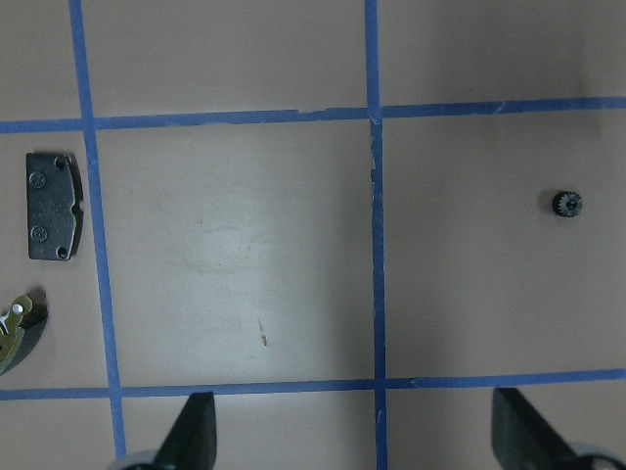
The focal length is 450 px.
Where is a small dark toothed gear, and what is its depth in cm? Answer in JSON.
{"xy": [568, 201], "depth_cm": 38.0}
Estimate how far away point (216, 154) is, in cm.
38.1
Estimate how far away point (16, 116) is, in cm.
37.6
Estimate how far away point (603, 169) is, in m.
0.382
